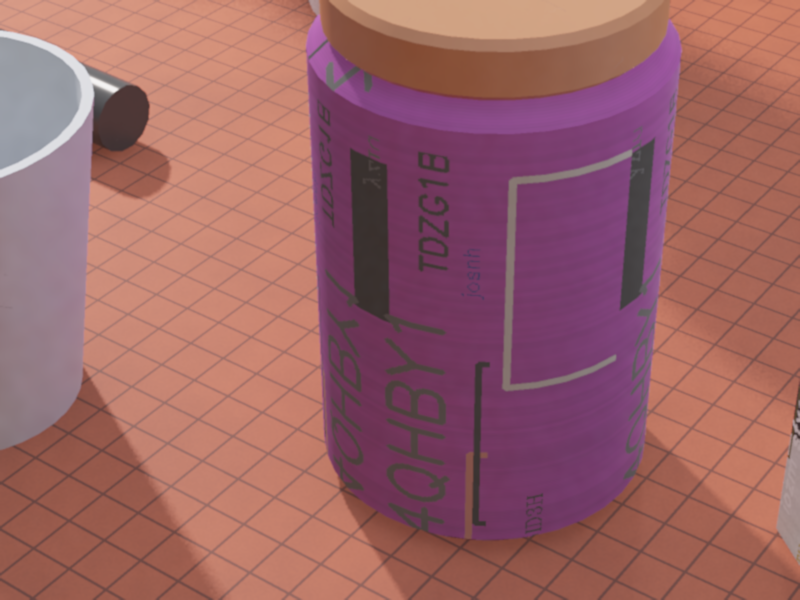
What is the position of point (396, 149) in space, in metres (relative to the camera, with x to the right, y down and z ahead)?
(-0.001, -0.033, 0.386)

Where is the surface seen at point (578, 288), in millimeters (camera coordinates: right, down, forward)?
(42, -3, 405)

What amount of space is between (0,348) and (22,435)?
36 millimetres

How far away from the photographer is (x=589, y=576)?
443mm

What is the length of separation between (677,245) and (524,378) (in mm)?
166

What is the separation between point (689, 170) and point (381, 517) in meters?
0.205

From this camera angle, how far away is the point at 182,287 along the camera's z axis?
1.802 feet

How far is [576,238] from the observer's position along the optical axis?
1.299ft

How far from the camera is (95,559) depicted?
45.0 cm

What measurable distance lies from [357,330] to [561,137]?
0.256ft

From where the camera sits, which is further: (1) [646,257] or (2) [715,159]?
(2) [715,159]

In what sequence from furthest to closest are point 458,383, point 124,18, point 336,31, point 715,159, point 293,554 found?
1. point 124,18
2. point 715,159
3. point 293,554
4. point 458,383
5. point 336,31

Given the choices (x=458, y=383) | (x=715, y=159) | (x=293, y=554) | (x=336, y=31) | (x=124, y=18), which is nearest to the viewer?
(x=336, y=31)

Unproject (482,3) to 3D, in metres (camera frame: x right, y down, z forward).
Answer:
(0.018, -0.065, 0.383)

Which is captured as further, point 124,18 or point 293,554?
point 124,18

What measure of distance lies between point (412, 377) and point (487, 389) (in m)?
0.019

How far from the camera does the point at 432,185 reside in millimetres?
387

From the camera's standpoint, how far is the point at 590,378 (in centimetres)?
42.4

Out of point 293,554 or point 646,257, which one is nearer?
point 646,257

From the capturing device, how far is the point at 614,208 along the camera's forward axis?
39.8cm

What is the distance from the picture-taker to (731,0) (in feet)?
2.337

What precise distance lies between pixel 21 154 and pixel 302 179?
0.125 metres

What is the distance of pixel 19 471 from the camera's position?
478 millimetres
